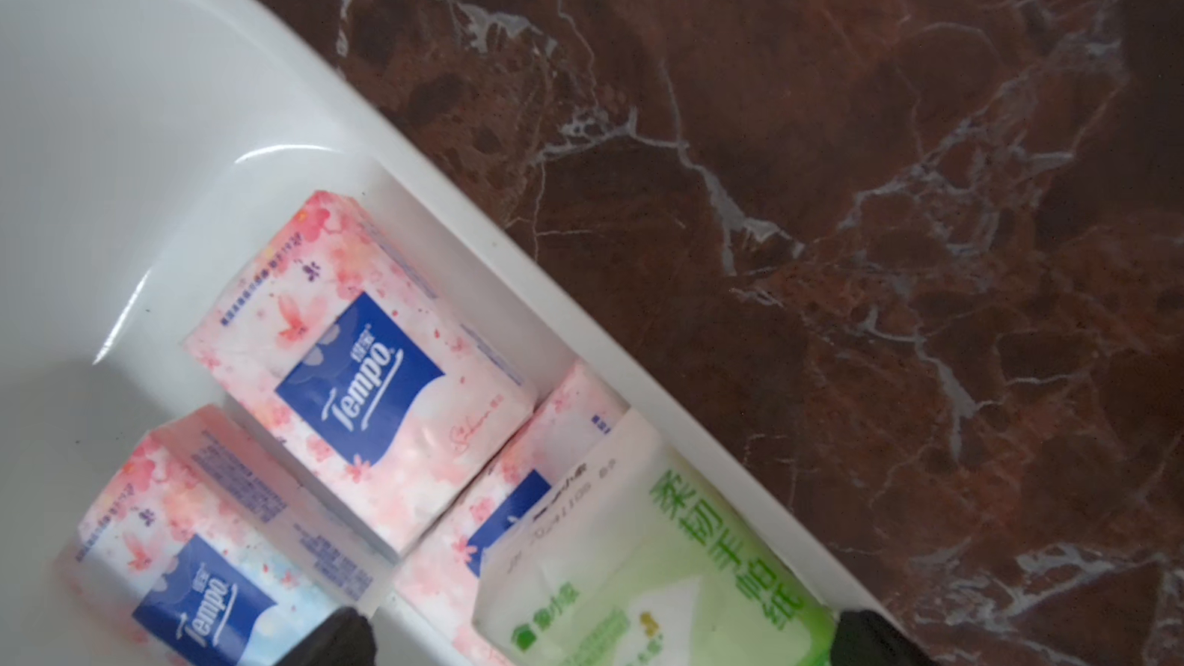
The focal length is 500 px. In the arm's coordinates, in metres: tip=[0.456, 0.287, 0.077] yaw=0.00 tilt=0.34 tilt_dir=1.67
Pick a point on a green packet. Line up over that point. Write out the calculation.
Green packet: at (641, 605)
Spot straight below the gripper: (605, 611)
Offset right in the image: about 0.007 m
Offset up in the image: about 0.001 m
Image right, in the arm's axes = (cos(yaw), sin(yaw)) = (cos(0.00), sin(0.00)) = (1.000, 0.000)
Image up, in the arm's axes = (-sin(yaw), cos(yaw)) = (0.000, 1.000)
Move = offset right * image right + offset up * image up = 0.007 * (1.000, 0.000) + 0.001 * (0.000, 1.000) = (0.007, 0.001) m
New position = tip + move = (0.456, 0.287) + (0.007, 0.001) = (0.463, 0.288) m
Length of the move = sqrt(0.007^2 + 0.001^2) = 0.007 m
Lined up to begin with (within 0.02 m)? 0.007 < 0.02, so yes
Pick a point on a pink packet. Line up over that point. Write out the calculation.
Pink packet: at (331, 340)
Spot straight below the gripper: (605, 611)
Offset right in the image: about -0.068 m
Offset up in the image: about 0.047 m
Image right, in the arm's axes = (cos(yaw), sin(yaw)) = (cos(0.00), sin(0.00)) = (1.000, 0.000)
Image up, in the arm's axes = (-sin(yaw), cos(yaw)) = (0.000, 1.000)
Move = offset right * image right + offset up * image up = -0.068 * (1.000, 0.000) + 0.047 * (0.000, 1.000) = (-0.068, 0.047) m
New position = tip + move = (0.456, 0.287) + (-0.068, 0.047) = (0.388, 0.334) m
Length of the move = sqrt((-0.068)^2 + 0.047^2) = 0.083 m
Lined up to begin with (within 0.02 m)? 0.083 >= 0.02, so no
